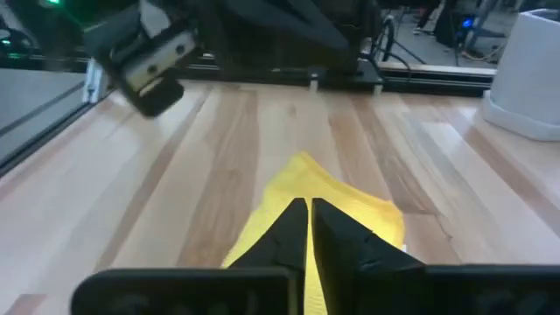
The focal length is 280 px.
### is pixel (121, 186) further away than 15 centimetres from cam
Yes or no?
Yes

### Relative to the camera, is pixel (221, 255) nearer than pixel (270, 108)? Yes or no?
Yes

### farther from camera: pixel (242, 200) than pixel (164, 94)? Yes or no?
Yes

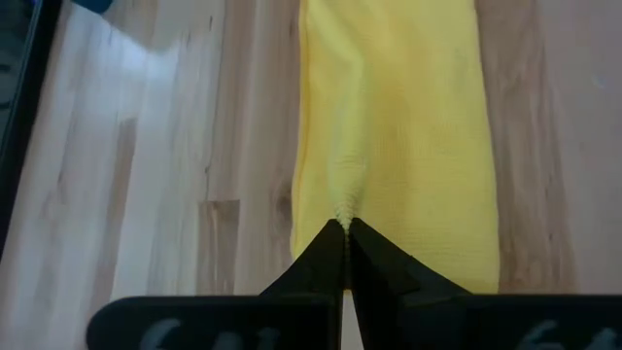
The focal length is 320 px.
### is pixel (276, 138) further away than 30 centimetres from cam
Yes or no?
No

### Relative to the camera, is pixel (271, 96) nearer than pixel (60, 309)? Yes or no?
Yes

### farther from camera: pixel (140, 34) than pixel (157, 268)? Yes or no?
Yes

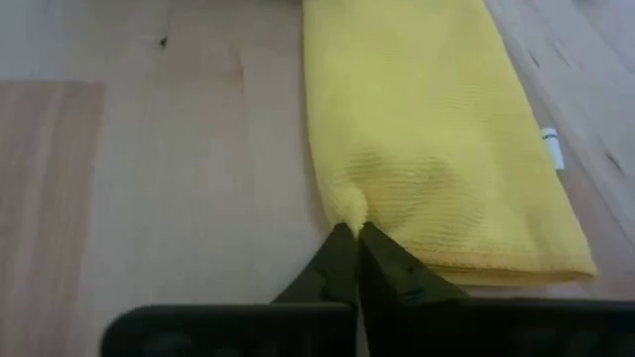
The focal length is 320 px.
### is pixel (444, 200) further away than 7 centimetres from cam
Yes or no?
Yes

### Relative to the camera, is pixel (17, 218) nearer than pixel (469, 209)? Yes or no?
Yes

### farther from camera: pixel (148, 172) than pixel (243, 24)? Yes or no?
No

